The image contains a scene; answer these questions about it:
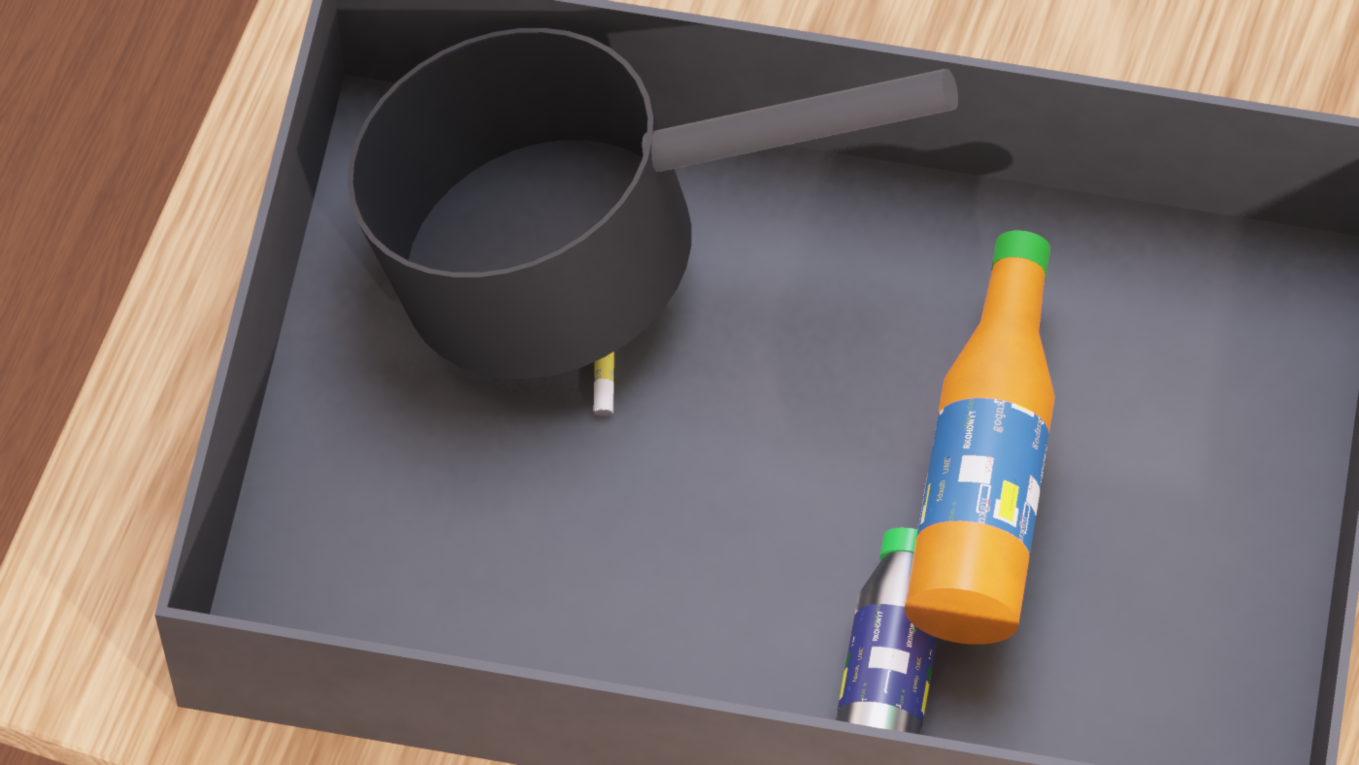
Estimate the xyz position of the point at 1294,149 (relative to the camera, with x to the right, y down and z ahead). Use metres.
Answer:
(0.334, -0.127, 2.519)

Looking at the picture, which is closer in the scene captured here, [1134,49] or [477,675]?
[477,675]

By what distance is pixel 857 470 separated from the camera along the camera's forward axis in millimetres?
2524

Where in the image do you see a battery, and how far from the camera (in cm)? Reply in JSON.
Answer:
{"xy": [604, 385], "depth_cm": 253.5}

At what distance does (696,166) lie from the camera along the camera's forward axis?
8.561 feet

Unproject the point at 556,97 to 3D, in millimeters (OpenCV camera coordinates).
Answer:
(-68, -158, 2568)

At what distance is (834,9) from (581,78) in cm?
18.8

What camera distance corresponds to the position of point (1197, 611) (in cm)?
248.6

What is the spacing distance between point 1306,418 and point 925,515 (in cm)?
24.5

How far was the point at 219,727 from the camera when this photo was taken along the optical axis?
2459mm

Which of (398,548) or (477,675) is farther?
(398,548)

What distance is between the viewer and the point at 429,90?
2.545m

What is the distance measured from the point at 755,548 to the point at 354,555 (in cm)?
21.6

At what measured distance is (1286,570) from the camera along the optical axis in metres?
2.497

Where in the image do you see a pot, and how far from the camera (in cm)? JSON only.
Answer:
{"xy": [543, 177], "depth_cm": 258.6}

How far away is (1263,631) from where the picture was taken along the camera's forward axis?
8.138ft

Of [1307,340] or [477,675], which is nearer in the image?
[477,675]

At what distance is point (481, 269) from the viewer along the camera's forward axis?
2557mm
